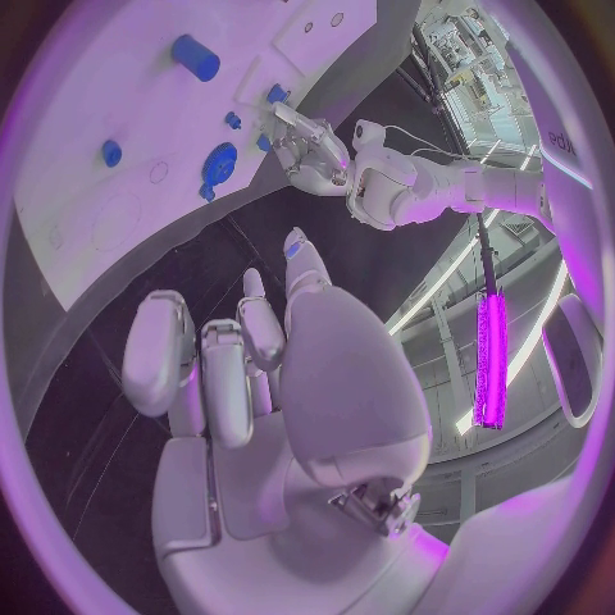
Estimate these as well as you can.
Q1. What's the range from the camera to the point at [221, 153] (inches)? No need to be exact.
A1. roughly 7 inches

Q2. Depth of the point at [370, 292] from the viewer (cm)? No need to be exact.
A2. roughly 117 centimeters

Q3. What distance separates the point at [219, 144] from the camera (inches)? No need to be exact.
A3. roughly 7 inches

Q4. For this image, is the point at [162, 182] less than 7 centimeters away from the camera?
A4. no

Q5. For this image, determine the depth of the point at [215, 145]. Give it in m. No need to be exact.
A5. roughly 0.17 meters

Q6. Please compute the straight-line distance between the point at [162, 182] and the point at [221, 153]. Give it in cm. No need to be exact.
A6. roughly 9 centimeters

